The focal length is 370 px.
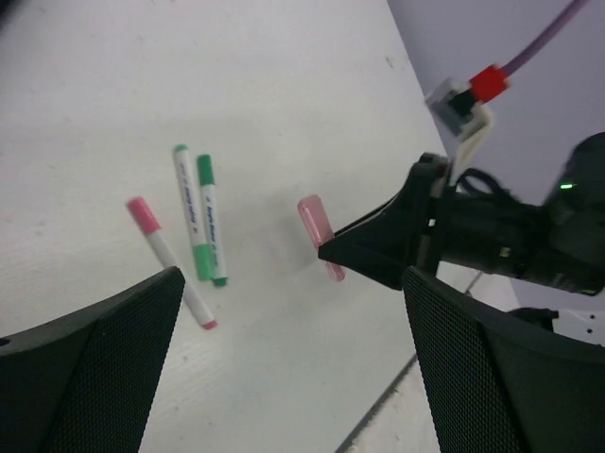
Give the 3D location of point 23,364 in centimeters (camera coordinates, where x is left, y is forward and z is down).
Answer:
(5.1, 6.6, 2.4)

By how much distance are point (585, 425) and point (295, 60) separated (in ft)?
1.645

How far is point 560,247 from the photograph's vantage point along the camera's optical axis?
0.733 ft

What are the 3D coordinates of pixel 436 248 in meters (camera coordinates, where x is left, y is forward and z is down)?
(-0.092, 0.265, 0.014)

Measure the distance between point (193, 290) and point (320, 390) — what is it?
0.569 ft

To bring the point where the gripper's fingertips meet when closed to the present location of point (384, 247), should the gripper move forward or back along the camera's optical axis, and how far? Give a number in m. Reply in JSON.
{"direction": "forward", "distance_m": 0.148}

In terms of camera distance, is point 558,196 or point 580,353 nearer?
point 580,353

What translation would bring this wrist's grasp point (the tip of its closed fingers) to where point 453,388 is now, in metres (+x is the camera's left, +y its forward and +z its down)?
(-0.048, -0.047, 0.020)

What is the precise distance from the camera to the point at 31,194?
24.6cm

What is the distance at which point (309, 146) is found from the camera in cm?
46.2

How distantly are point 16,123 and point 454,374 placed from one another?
30.6 centimetres

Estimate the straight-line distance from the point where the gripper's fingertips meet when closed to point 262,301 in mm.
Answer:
213

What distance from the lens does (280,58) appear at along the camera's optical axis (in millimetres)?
464

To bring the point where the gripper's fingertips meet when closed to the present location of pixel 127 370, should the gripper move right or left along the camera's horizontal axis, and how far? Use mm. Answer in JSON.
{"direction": "left", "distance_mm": 43}

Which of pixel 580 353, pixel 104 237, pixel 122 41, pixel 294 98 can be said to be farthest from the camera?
pixel 294 98

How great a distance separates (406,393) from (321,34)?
516mm

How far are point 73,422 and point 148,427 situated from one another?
8.45 inches

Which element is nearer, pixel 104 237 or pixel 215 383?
pixel 104 237

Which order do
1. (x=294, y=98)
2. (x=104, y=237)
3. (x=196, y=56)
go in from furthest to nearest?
(x=294, y=98) > (x=196, y=56) > (x=104, y=237)

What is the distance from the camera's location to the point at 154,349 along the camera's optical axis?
0.123 meters

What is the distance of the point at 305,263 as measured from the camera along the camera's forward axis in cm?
40.6

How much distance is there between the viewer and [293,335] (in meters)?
0.369

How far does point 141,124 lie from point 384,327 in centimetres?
36.1

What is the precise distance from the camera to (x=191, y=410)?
0.929 ft

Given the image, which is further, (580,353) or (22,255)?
(22,255)

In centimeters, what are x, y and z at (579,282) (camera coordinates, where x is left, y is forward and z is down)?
(-17.9, 24.2, 3.5)

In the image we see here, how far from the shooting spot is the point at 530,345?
7.2cm
